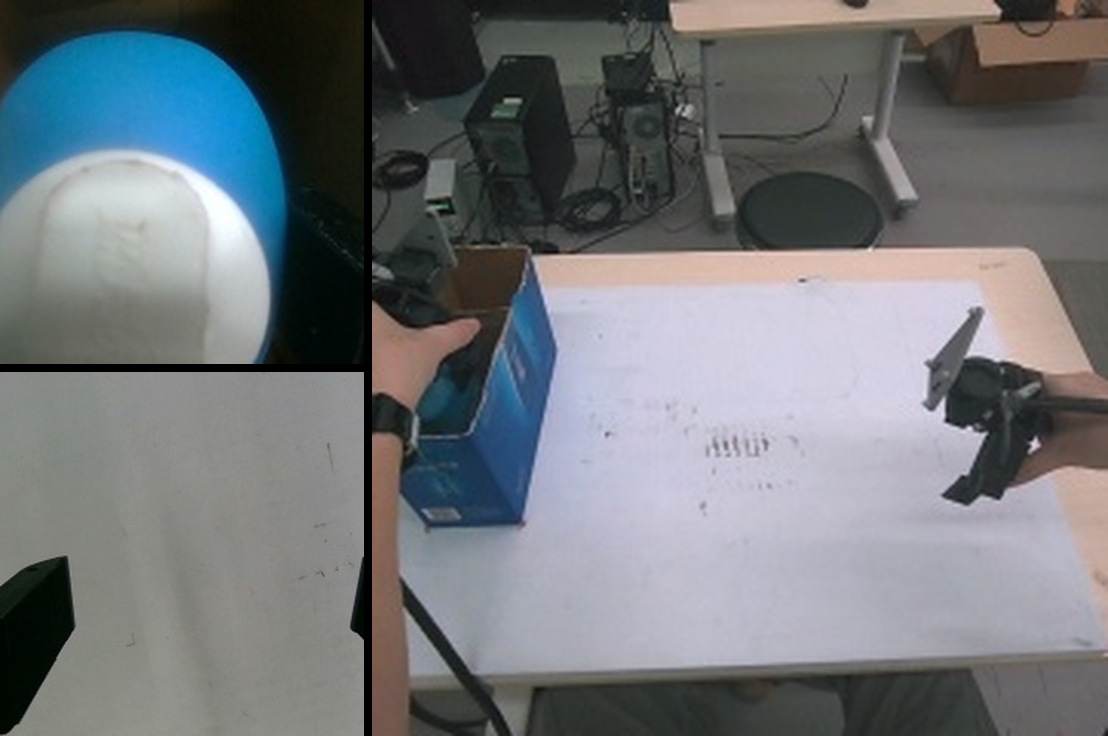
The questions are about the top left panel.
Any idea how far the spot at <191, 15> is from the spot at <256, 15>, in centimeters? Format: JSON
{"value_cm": 4.2}
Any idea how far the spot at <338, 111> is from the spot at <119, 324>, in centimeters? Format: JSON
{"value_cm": 9.7}
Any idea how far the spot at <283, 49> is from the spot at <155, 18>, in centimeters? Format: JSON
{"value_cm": 8.0}
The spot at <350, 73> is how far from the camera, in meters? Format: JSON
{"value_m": 0.137}
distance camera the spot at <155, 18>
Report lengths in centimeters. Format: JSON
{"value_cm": 24.4}
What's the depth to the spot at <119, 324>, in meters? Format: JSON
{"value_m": 0.070}
